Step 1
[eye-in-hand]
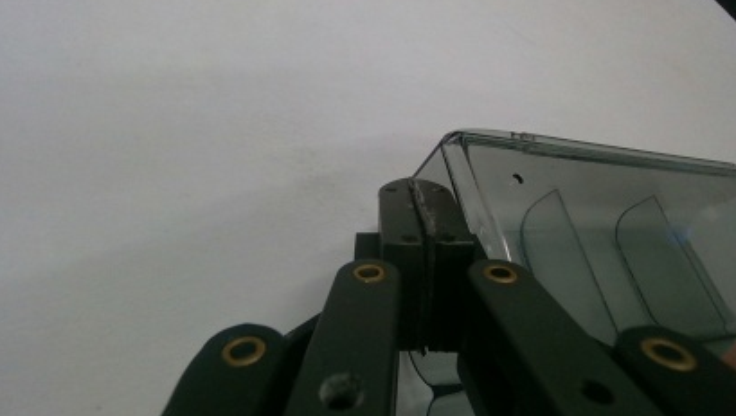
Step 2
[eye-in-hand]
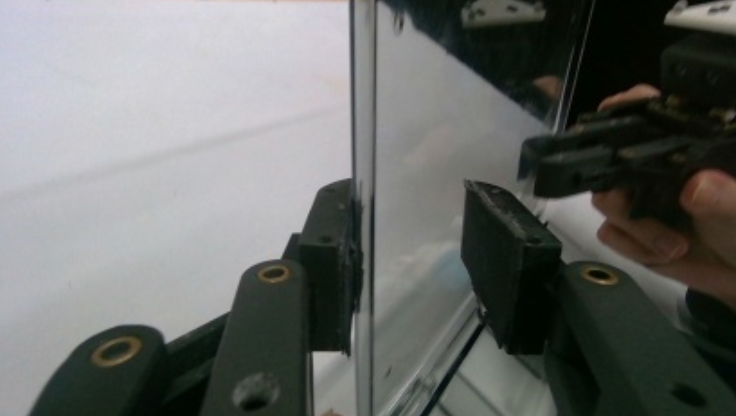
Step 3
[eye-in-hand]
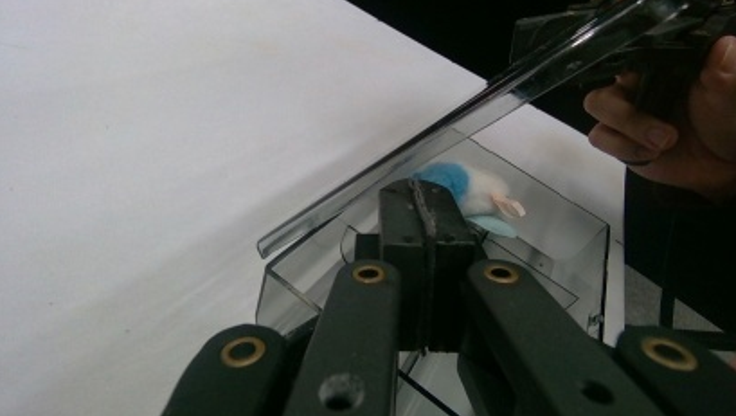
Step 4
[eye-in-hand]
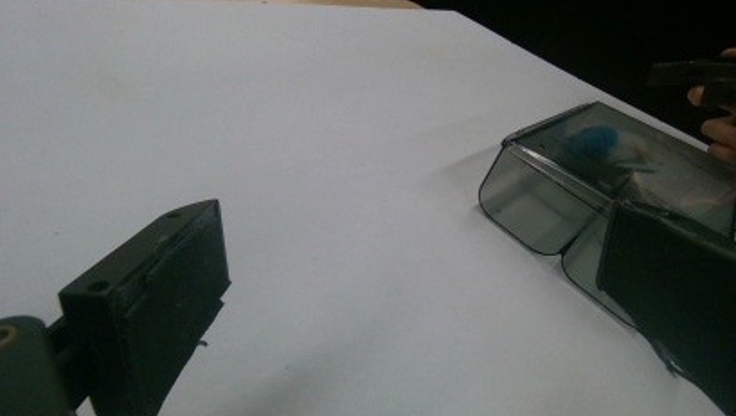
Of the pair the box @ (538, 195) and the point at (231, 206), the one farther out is the box @ (538, 195).
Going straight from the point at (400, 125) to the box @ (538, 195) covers 5.0 in.
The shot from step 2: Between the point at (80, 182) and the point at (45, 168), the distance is 0.6 in.
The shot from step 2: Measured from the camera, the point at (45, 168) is 6.9 in away.
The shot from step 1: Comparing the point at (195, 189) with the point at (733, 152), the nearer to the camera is the point at (195, 189).
